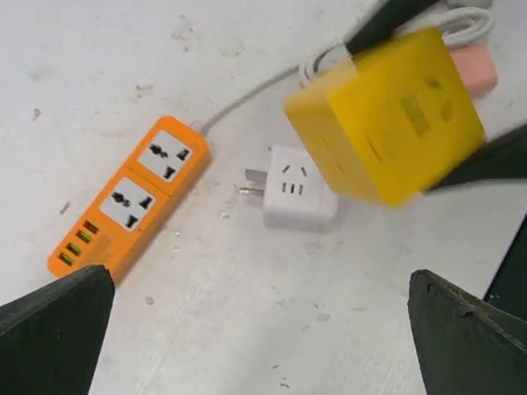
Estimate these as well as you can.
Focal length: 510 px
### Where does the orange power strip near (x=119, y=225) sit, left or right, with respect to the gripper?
left

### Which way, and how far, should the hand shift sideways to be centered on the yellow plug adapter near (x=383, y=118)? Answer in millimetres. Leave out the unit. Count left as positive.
-48

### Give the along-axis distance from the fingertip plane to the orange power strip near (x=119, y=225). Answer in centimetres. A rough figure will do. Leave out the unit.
17

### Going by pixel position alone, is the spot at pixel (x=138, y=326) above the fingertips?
no

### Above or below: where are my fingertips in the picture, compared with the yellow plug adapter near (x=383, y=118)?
below

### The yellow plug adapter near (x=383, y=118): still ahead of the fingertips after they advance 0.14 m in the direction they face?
no

